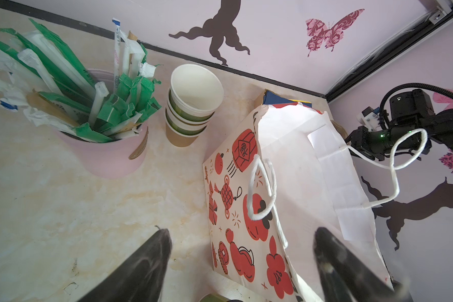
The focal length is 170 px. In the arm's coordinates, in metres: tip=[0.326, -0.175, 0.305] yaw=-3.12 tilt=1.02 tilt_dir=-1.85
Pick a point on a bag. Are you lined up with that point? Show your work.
Bag: pixel (260, 248)
Where the gripper would land if it went straight down: (171, 240)
Gap right in the picture ≈ 0.087 m
Gap up in the picture ≈ -0.009 m
Picture right, in the arm's axes = (cos(yaw), sin(yaw)) = (cos(-3.12), sin(-3.12)) = (-1.000, -0.022)
Picture up, in the arm's axes = (-sin(yaw), cos(yaw)) = (0.022, -1.000)
Move = gap right * picture right + gap up * picture up = 0.087 * (-1.000, -0.022) + (-0.009) * (0.022, -1.000) = (-0.087, 0.007) m
Goal = tip + move = (0.326, -0.175) + (-0.087, 0.007) = (0.239, -0.168) m
Length of the move = sqrt((-0.087)^2 + 0.007^2) = 0.087 m
Lined up (within 0.02 m)? 0.087 >= 0.02, so no
